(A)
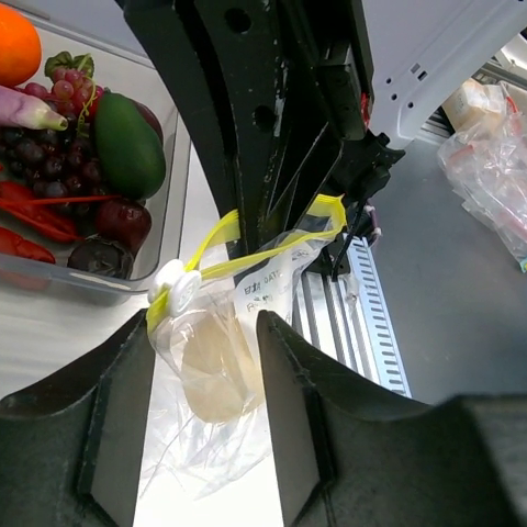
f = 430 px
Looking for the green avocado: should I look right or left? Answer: Left.
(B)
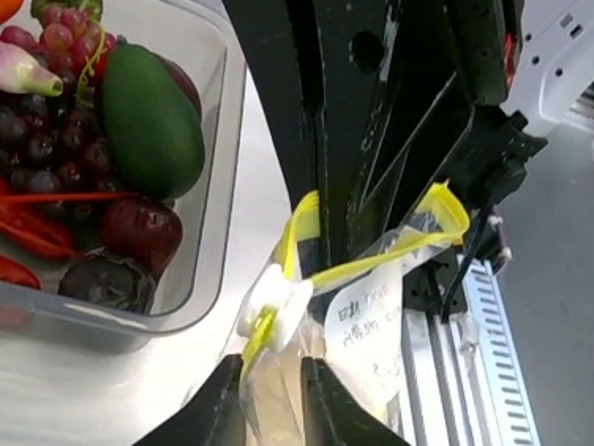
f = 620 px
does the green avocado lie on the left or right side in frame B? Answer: Left.
